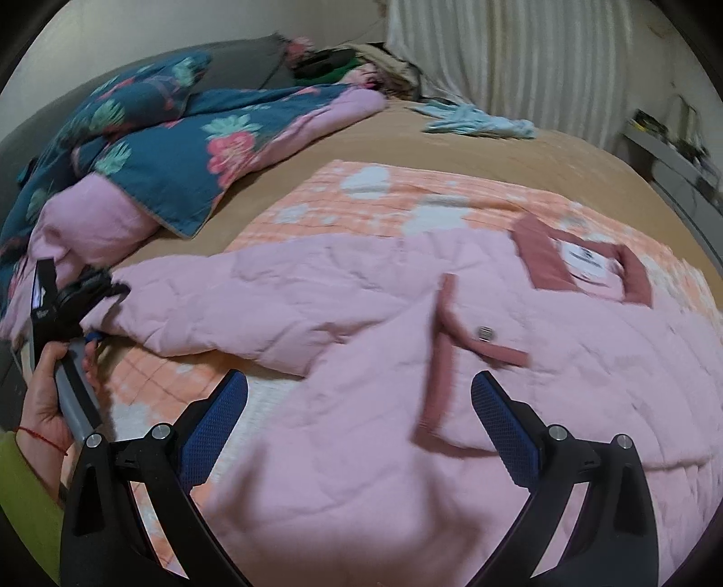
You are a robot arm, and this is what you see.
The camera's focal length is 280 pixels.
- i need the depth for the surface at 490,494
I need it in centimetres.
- approximately 13.0 cm
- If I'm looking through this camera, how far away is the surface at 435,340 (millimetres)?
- approximately 220 mm
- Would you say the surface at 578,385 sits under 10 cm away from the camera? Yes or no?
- no
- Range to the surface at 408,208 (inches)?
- approximately 16.6 in
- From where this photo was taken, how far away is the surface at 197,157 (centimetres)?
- approximately 43.4 cm
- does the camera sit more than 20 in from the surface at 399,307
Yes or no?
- no
